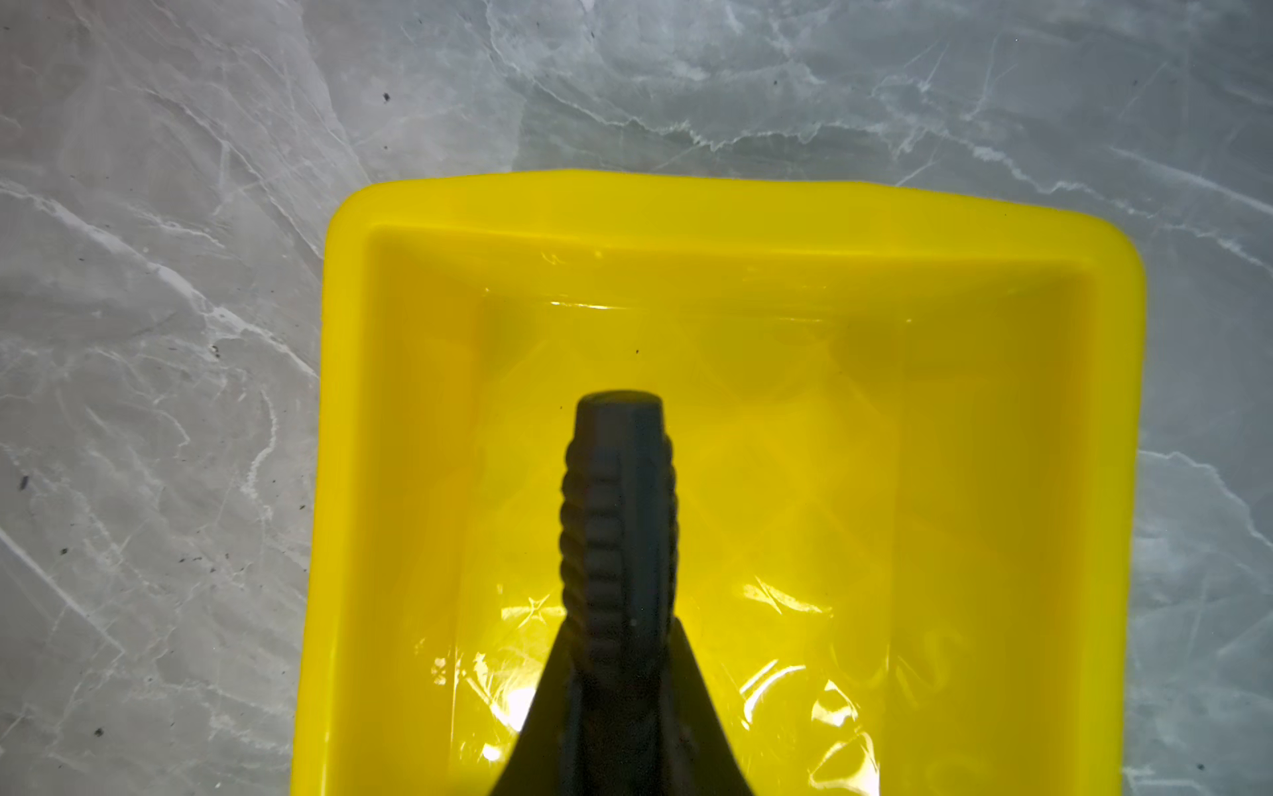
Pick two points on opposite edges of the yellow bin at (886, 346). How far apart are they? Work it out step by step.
True span ~ 17.6 cm
Opposite edges: (318, 478), (1130, 513)
Apparent span = sqrt((1130 - 318)**2 + (513 - 478)**2) = 813 px
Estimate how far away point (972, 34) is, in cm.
16.6
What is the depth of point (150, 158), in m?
0.19
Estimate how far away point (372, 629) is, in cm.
11.5
